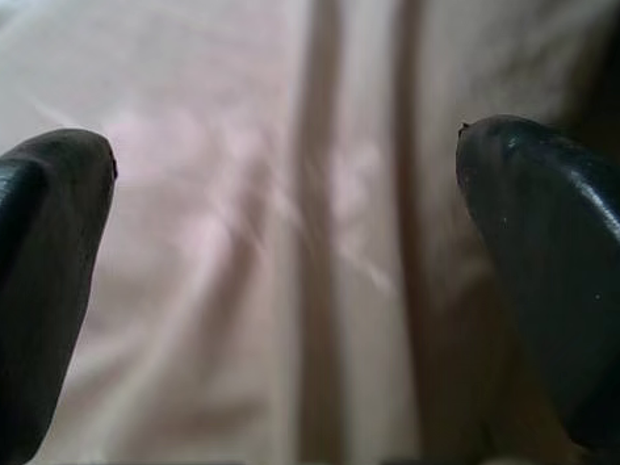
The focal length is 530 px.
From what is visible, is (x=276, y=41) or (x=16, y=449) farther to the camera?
(x=276, y=41)

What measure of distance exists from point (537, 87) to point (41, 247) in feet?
0.690

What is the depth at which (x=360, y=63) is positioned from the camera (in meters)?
0.216

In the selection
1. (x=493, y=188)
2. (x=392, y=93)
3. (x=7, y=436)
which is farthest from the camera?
(x=392, y=93)

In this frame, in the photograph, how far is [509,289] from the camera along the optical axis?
0.087 meters

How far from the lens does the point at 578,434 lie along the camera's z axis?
0.239 ft

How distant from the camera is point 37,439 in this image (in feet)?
0.230

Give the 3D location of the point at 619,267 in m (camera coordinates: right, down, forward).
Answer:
(0.036, 0.004, 0.063)

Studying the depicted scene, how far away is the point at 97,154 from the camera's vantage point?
0.092 meters

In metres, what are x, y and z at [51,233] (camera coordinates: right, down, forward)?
(-0.034, 0.000, 0.069)

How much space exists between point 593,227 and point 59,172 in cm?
7.1

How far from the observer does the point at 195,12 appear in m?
0.248

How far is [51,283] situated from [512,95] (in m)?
0.198

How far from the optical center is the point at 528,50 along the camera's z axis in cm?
22.8

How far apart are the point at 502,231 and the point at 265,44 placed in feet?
0.556

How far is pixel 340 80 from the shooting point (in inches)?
8.35

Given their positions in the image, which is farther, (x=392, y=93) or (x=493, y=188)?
(x=392, y=93)

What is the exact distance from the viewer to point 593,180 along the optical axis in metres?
0.068

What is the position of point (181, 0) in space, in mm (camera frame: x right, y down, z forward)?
(-62, -113, 255)

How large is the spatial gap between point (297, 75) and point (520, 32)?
0.100 meters

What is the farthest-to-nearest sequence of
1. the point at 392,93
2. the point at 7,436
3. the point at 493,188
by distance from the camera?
the point at 392,93
the point at 493,188
the point at 7,436

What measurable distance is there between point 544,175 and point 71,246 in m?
0.068

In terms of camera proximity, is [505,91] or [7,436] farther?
[505,91]
